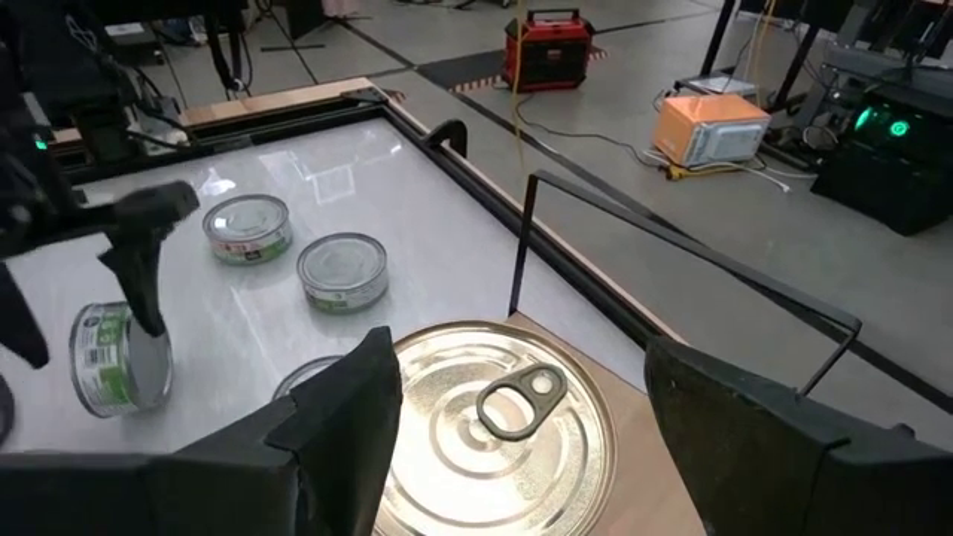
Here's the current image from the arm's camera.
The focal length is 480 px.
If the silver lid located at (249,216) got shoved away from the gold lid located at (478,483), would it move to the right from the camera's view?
no

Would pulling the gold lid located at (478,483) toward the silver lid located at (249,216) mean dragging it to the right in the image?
no

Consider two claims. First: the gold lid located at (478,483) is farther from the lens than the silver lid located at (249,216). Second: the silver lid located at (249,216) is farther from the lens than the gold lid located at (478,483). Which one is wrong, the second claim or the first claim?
the first claim

